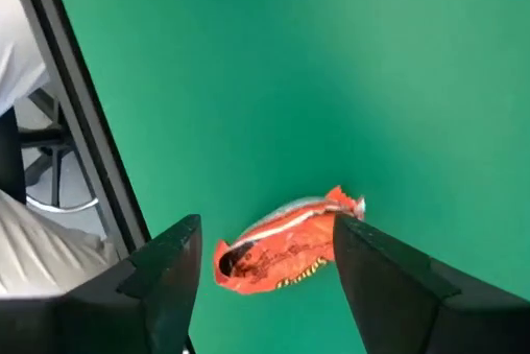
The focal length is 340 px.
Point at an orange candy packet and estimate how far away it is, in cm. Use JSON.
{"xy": [285, 252], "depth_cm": 15.1}
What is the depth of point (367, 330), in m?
0.089
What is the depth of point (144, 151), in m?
0.179
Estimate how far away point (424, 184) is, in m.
0.148
